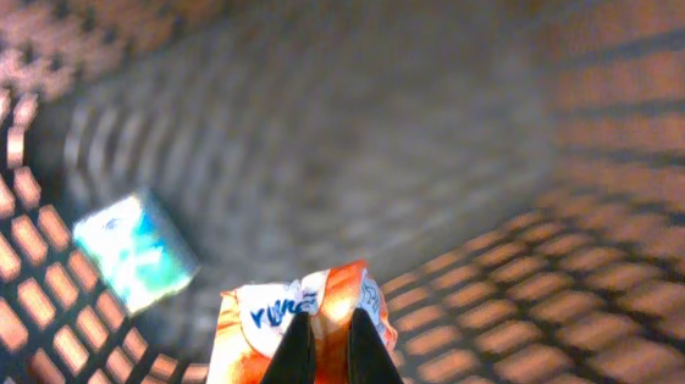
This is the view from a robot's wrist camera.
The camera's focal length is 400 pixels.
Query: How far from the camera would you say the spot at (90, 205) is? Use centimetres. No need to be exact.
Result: ~29 cm
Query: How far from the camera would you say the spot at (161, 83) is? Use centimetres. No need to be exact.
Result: ~29 cm
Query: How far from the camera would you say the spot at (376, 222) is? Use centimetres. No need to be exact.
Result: ~32 cm
